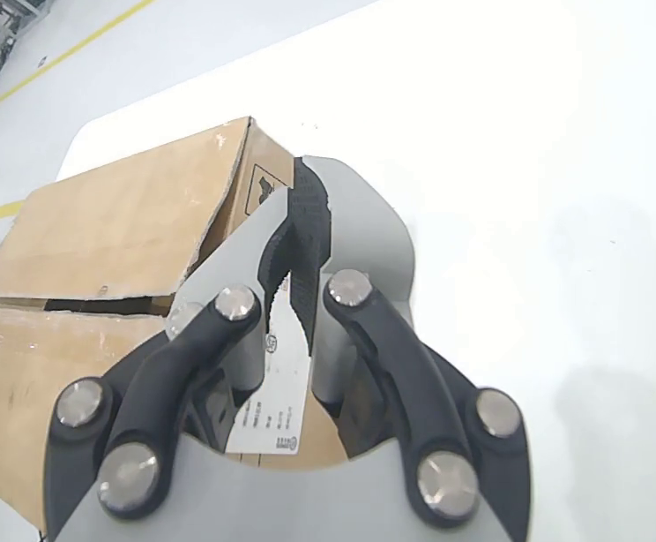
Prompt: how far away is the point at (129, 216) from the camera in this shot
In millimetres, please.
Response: Approximately 270 mm.

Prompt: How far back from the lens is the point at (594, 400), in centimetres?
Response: Roughly 24.3 cm.

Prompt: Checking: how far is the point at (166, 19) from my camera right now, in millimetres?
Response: I'd say 2156 mm.

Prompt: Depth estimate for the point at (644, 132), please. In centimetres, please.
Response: Its depth is about 26.6 cm.

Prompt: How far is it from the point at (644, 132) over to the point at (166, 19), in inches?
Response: Straight line: 102.1 in.

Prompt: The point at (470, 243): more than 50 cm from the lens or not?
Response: no

